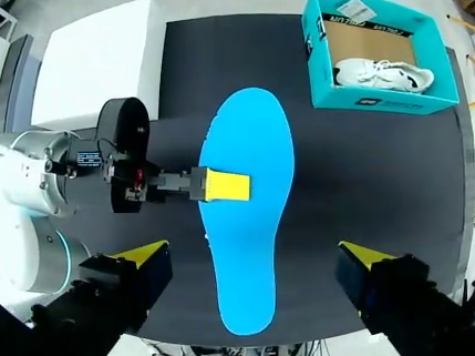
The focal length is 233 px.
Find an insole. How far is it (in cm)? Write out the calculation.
Position in the image: (248, 210)
Endpoints: (199, 211), (282, 213)
Size in the image = sqrt((282 - 199)**2 + (213 - 211)**2) = 83 px
True size ~ 7.4 cm
Distance from the camera = focal length * true size / size in the image = 233 * 7.4 / 83 = 20.8 cm
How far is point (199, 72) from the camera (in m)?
0.572
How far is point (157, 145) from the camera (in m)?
0.560
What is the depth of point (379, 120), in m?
0.580
